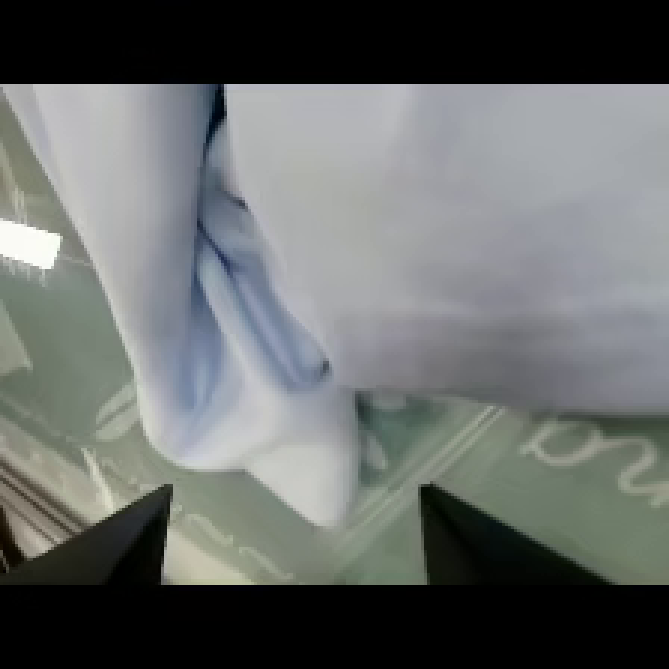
Which is closer to where the photo was taken from, the point at column 365, row 213 or the point at column 246, row 506?
Answer: The point at column 365, row 213, I think.
Out of the point at column 359, row 539 and the point at column 515, row 141, which one is the farther away?
Answer: The point at column 359, row 539 is farther.
Depth estimate for the point at column 428, row 425, please.
Answer: Looks like 180 mm.
